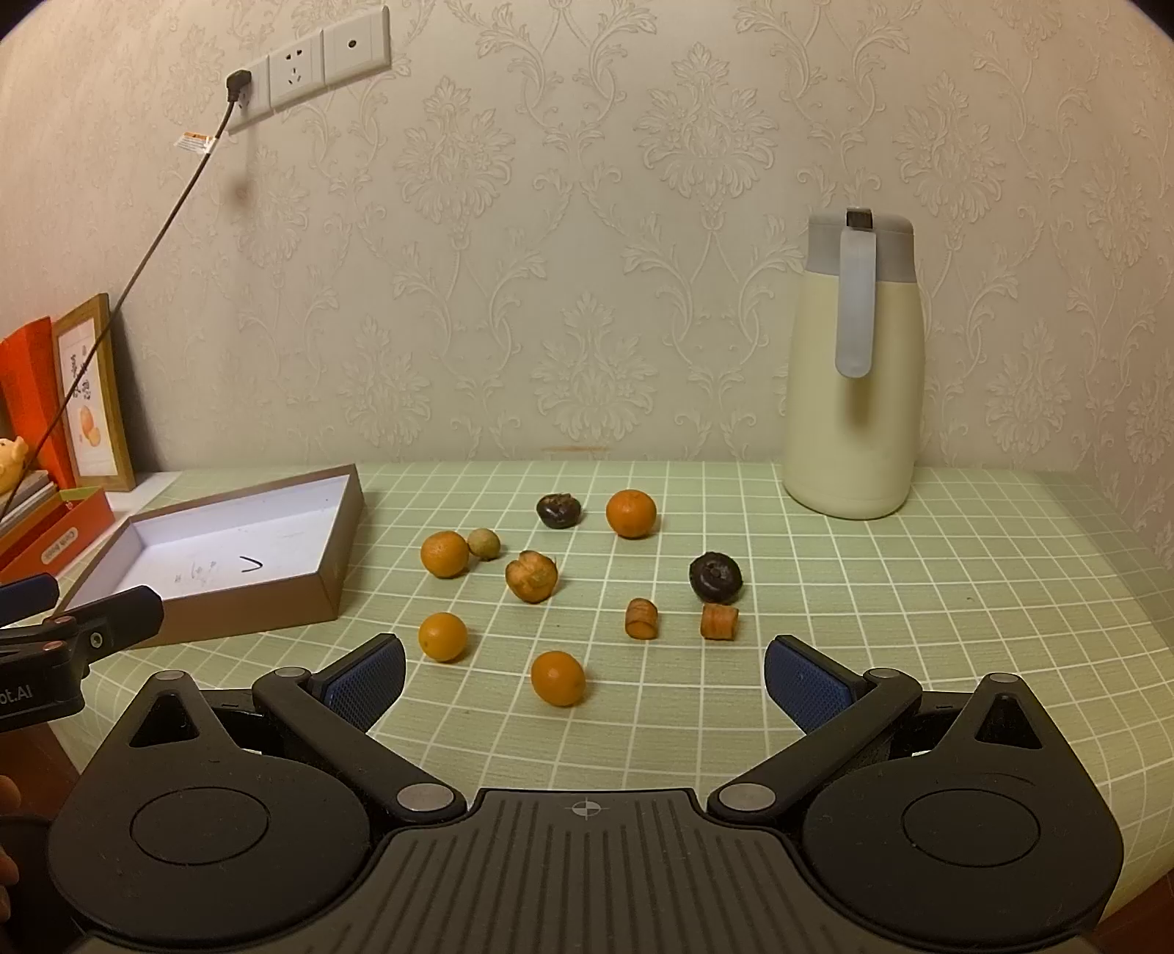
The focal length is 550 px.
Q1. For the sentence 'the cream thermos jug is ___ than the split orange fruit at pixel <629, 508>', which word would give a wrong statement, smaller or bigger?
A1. Smaller

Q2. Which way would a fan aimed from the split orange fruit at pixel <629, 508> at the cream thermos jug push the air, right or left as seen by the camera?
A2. Right

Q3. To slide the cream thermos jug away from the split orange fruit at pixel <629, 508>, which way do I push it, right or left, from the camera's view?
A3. Right

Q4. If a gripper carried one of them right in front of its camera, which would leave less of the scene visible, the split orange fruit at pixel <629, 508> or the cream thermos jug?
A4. The cream thermos jug

